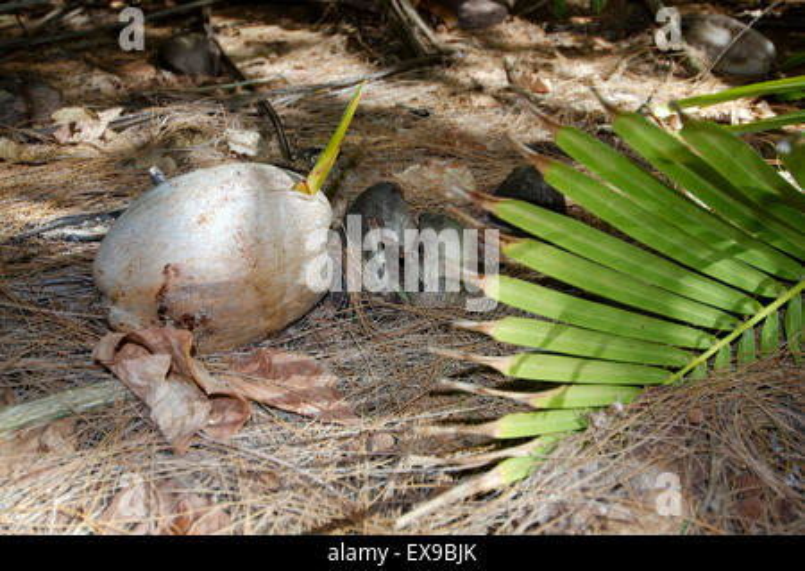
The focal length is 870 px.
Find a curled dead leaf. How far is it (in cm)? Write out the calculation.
Pixel: (220, 392)
Endpoints: (93, 357), (347, 405)
Apparent span = √((347 − 93)² + (405 − 357)²) = 258 px
Actual span ≈ 23.1 cm
Depth = focal length × actual span / apparent span = 870 × 23.1 / 258 = 77.9 cm
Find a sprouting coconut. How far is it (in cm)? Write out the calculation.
Pixel: (220, 251)
Endpoints: (106, 301), (328, 201)
Apparent span = √((328 − 106)² + (301 − 201)²) = 243 px
Actual span ≈ 22.9 cm
Depth = focal length × actual span / apparent span = 870 × 22.9 / 243 = 82.0 cm
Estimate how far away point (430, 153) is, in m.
1.135
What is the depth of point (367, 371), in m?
0.831
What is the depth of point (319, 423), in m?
0.776
